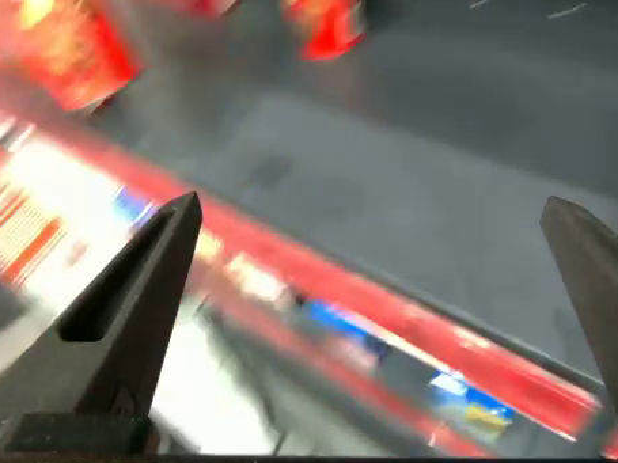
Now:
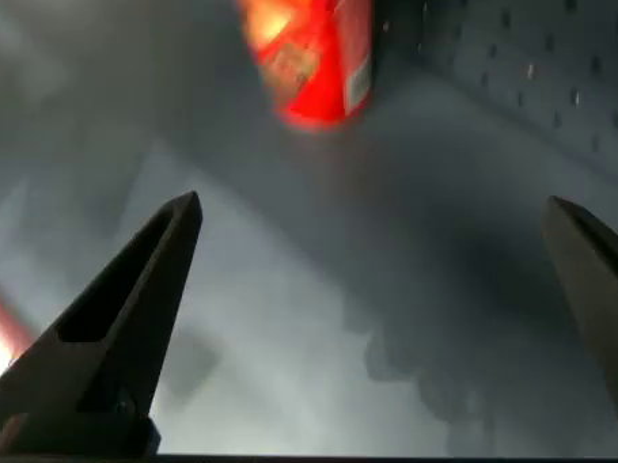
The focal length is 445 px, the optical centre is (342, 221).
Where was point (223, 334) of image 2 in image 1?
[280, 152]
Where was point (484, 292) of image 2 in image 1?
[439, 97]
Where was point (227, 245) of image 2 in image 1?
[275, 111]
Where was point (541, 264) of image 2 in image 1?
[471, 77]
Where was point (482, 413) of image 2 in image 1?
[449, 150]
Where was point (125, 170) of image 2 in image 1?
[206, 89]
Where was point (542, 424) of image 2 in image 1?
[487, 146]
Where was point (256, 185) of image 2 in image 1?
[288, 81]
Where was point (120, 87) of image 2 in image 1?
[195, 56]
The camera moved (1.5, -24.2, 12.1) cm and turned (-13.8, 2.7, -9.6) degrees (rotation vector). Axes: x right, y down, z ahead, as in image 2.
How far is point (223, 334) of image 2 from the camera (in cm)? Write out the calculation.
In image 1: (280, 152)
Lens distortion: small
Corrected for the turn = (280, 152) rotated by (13.8, -2.7, 9.6) degrees = (276, 23)
Parallax in y = 23 - 334 = -311 px
Pixels from centre = 23 - 221 = -198 px
Depth = (focal length · move down - pixels from centre · move ahead) / parallax = (445 · (-24.2) - (-198) · 12.1) / (-311) = (-10769 - (-2395.8)) / (-311) = -8373.2 / (-311) = 26.9 cm
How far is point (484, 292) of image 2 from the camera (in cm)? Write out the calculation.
In image 1: (439, 97)
Lens distortion: small
Corrected for the turn = (439, 97) rotated by (13.8, -2.7, 9.6) degrees = (456, -8)
Parallax in y = -8 - 292 = -300 px
Pixels from centre = -8 - 221 = -229 px
Depth = (focal length · move down - pixels from centre · move ahead) / parallax = (445 · (-24.2) - (-229) · 12.1) / (-300) = (-10769 - (-2770.9)) / (-300) = -7998.1 / (-300) = 26.7 cm
